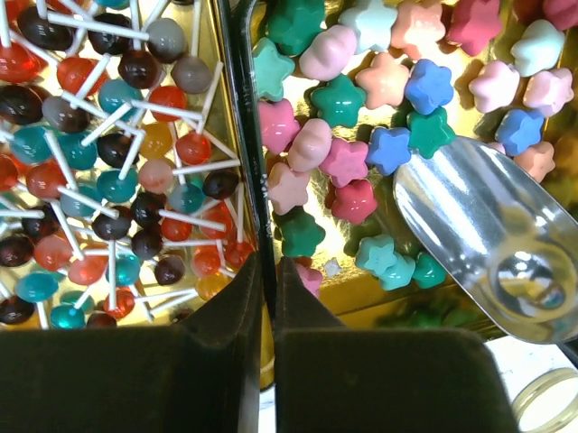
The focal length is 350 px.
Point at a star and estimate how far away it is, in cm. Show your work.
Location: (384, 80)
Edge pixels: (365, 101), (402, 65)
Apparent size = √((402 - 365)² + (101 - 65)²) = 52 px
Physical size ≈ 2.1 cm
Distance from the camera = focal length · physical size / apparent size = 350 · 2.1 / 52 = 14.1 cm
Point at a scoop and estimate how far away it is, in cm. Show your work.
Location: (490, 225)
Edge pixels: (456, 280), (549, 194)
Apparent size = √((549 - 456)² + (280 - 194)²) = 127 px
Physical size ≈ 5.8 cm
Distance from the camera = focal length · physical size / apparent size = 350 · 5.8 / 127 = 16.0 cm
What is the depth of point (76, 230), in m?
0.150
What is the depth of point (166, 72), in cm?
13.5
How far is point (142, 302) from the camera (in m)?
0.171
